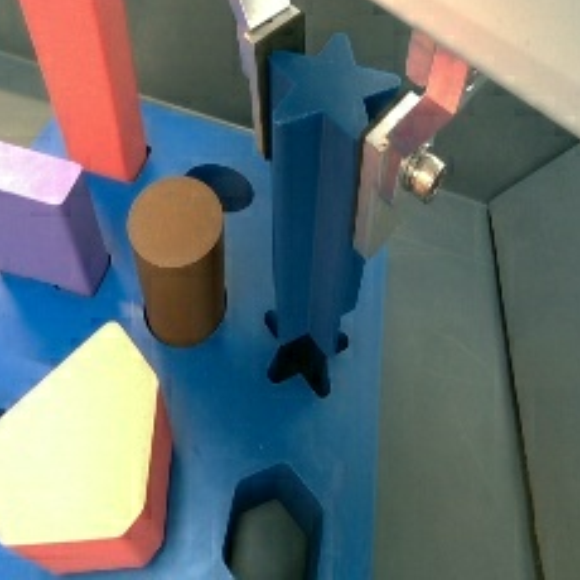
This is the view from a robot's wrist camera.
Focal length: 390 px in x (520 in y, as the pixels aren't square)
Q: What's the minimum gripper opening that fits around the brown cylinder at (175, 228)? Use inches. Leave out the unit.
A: 1.4
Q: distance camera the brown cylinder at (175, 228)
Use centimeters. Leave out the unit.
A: 16.8
